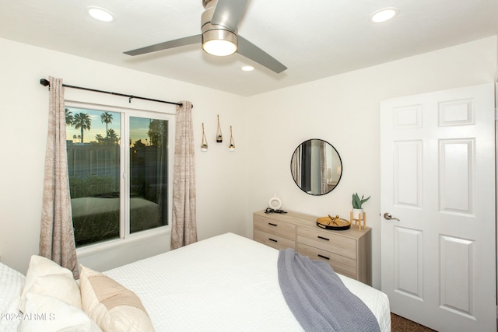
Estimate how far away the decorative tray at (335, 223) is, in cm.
273.5
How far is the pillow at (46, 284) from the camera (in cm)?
118.9
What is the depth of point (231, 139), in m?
3.791
